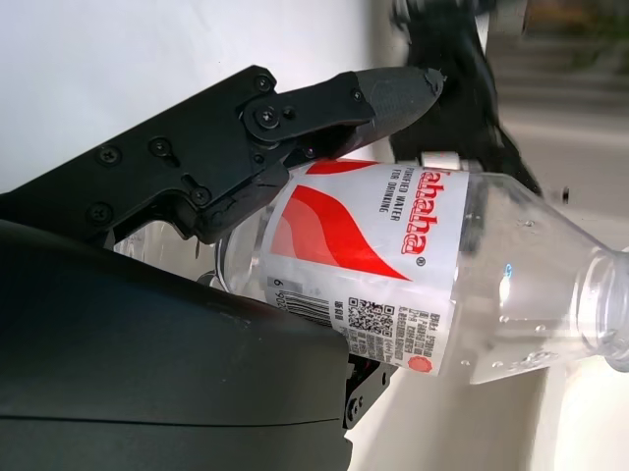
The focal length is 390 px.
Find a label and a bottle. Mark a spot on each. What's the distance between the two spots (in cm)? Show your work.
Label: at (364, 235), depth ≈ 9.1 cm
Bottle: at (446, 274), depth ≈ 8.5 cm
Offset across the image ≈ 1.9 cm
Depth offset = 9.1 − 8.5 = 0.6 cm
Total distance = √(offset across the image² + depth offset²) = √(1.9² + 0.6²) = 2.0 cm
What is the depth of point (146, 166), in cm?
7.2
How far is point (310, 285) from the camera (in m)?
0.095
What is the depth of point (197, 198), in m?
0.076
